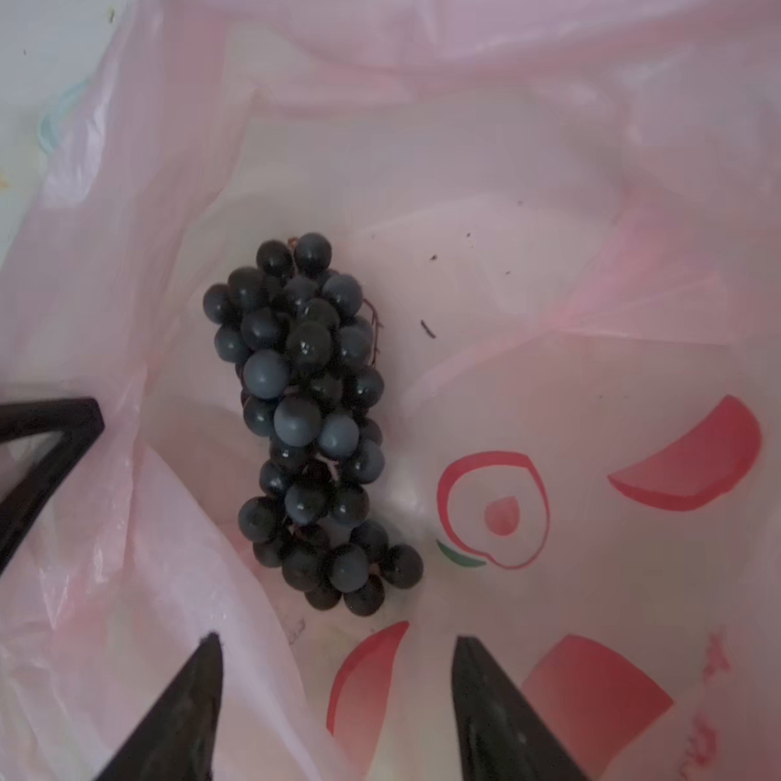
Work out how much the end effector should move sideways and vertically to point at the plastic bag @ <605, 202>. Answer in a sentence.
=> Aligning the claw with the plastic bag @ <605, 202> in the tool frame takes 136 mm to the right and 77 mm up.
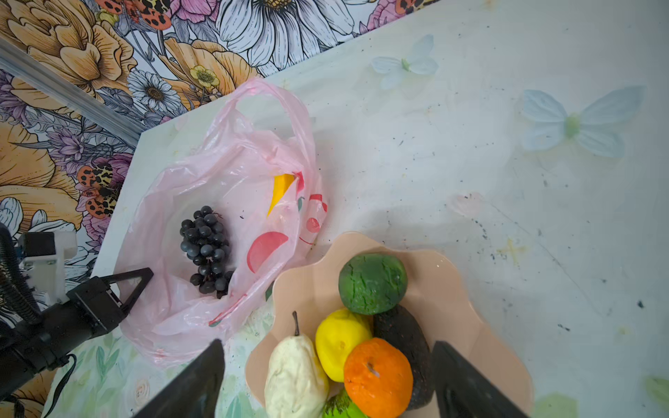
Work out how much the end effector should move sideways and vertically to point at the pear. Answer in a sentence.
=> Aligning the claw with the pear in the tool frame takes 28 mm to the left and 125 mm down.
